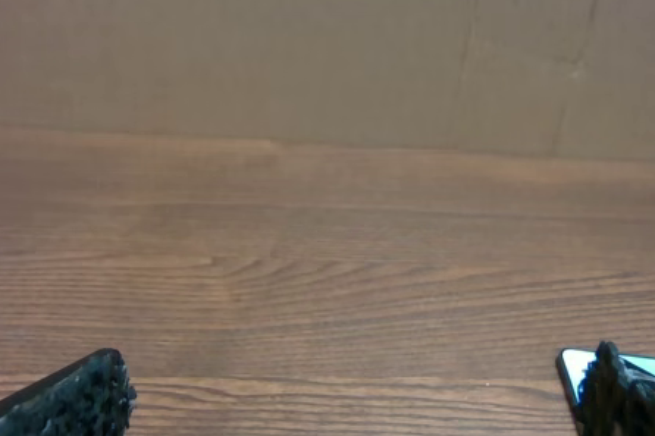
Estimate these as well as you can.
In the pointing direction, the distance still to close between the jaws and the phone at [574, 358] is 17.1 centimetres.
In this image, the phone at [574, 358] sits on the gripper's right.
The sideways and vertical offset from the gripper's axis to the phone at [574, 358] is 14.1 centimetres to the right and 15.8 centimetres down.
